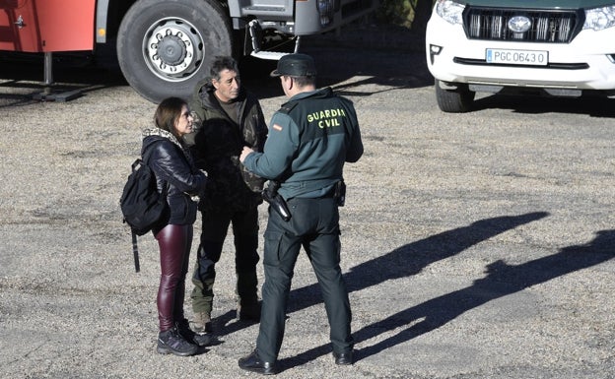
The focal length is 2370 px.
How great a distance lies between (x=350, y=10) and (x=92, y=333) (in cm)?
1440

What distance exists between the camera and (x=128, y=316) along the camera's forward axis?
13.6 meters

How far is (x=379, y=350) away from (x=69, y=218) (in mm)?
5036

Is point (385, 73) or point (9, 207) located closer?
point (9, 207)

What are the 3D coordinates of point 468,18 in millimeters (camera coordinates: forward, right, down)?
(23500, 1598, -1701)

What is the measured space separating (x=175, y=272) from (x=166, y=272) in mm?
53

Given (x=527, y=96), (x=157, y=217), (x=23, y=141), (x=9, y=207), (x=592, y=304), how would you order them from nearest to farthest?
(x=157, y=217) < (x=592, y=304) < (x=9, y=207) < (x=23, y=141) < (x=527, y=96)

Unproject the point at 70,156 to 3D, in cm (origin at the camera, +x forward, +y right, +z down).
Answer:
(2066, -207, -29)

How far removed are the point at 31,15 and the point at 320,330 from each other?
466 inches

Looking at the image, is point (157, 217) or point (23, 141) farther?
point (23, 141)

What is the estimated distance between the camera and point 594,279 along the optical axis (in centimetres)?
1512

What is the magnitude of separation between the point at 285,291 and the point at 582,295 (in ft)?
10.1

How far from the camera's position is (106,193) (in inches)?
728

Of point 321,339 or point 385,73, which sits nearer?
point 321,339

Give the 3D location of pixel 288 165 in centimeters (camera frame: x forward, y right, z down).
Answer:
(1168, -9, -12)

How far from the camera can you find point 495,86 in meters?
23.5

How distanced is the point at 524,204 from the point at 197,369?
6588mm

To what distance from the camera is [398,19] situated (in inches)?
1486

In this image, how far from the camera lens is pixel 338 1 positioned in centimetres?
2553

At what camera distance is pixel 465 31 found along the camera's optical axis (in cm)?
2347

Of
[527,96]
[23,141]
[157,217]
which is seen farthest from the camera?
[527,96]

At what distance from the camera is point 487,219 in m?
17.6

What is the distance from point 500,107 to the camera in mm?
25484
